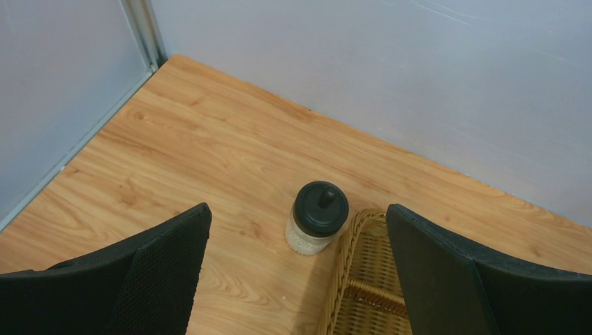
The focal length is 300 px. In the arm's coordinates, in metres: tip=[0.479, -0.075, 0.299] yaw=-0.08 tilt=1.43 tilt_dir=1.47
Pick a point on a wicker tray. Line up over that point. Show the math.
Wicker tray: at (364, 310)
Where the gripper would land: (266, 299)
Offset right in the picture ≈ 0.128 m
Offset up in the picture ≈ -0.010 m
Picture right, in the arm's axes = (cos(yaw), sin(yaw)) = (cos(-0.08), sin(-0.08)) = (0.997, -0.080)
Picture up, in the arm's axes = (-sin(yaw), cos(yaw)) = (0.080, 0.997)
Move = offset right · picture right + offset up · picture up = 0.128 · (0.997, -0.080) + (-0.010) · (0.080, 0.997) = (0.127, -0.020) m
Target = tip + move = (0.479, -0.075) + (0.127, -0.020) = (0.606, -0.095) m
Length of the move = √(0.127² + (-0.020)²) = 0.129 m
Lined up before the move (within 0.02 m)? 0.129 ≥ 0.02, so no
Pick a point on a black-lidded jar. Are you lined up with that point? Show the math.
Black-lidded jar: at (317, 218)
Where the gripper would land: (266, 299)
Offset right in the picture ≈ 0.045 m
Offset up in the picture ≈ 0.069 m
Picture right, in the arm's axes = (cos(yaw), sin(yaw)) = (cos(-0.08), sin(-0.08)) = (0.997, -0.080)
Picture up, in the arm's axes = (-sin(yaw), cos(yaw)) = (0.080, 0.997)
Move = offset right · picture right + offset up · picture up = 0.045 · (0.997, -0.080) + 0.069 · (0.080, 0.997) = (0.050, 0.065) m
Target = tip + move = (0.479, -0.075) + (0.050, 0.065) = (0.529, -0.010) m
Length of the move = √(0.050² + 0.065²) = 0.082 m
Lined up (within 0.02 m)? 0.082 ≥ 0.02, so no
